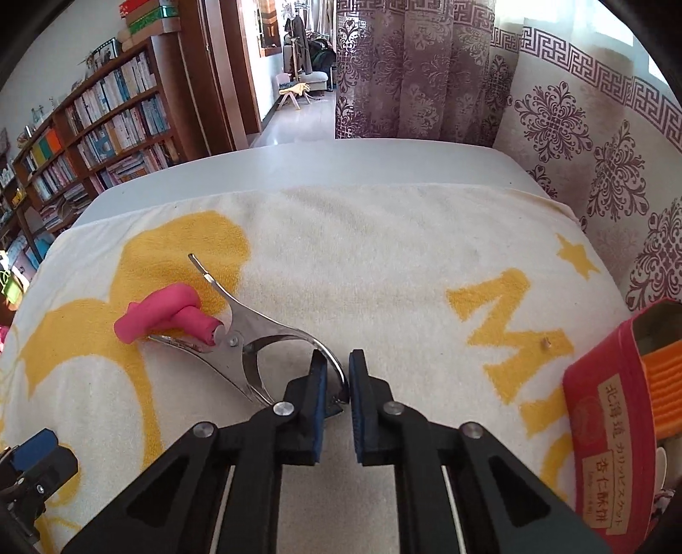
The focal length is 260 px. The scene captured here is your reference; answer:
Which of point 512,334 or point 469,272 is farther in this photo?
point 469,272

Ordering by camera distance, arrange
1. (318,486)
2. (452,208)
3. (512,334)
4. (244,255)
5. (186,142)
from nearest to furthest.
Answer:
(318,486), (512,334), (244,255), (452,208), (186,142)

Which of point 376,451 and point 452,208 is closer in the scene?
point 376,451

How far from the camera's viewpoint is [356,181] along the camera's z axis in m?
0.243

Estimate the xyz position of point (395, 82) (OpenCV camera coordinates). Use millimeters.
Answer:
(90, -315, 295)

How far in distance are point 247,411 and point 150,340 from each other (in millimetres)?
89

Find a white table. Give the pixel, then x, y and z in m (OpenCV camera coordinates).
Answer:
(341, 162), at (0.007, -0.147, 0.276)

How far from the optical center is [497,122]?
13.03 inches

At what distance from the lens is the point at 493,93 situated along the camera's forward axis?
28.8cm

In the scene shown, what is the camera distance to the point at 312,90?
2.830 m

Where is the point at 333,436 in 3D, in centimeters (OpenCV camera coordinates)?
(-0.1, 6.8, 10.8)

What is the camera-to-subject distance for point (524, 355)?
0.122 meters

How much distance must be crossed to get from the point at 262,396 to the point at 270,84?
3.389m

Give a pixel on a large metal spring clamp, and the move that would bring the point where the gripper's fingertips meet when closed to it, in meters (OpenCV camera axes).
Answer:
(256, 341), offset (-0.039, -0.012, -0.010)

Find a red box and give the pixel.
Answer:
[614,426]

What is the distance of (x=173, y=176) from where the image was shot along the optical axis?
1.033 feet

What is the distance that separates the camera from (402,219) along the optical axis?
0.648ft

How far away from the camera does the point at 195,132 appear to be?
0.992 meters

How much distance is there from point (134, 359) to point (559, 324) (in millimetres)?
291

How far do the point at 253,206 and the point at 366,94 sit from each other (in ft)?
1.018
